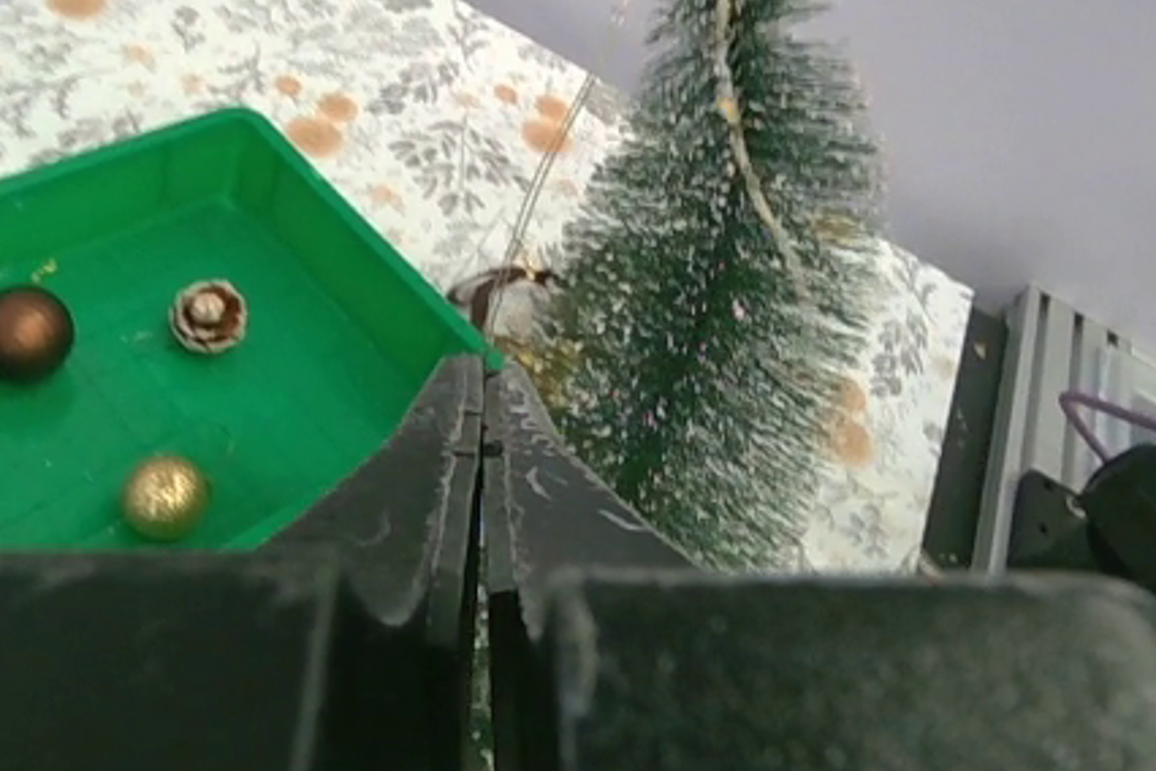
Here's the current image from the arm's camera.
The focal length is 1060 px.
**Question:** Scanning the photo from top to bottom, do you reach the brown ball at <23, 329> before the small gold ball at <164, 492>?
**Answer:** yes

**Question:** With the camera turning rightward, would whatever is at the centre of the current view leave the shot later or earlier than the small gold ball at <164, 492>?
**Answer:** later

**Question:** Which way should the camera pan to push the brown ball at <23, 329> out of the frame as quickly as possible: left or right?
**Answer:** right

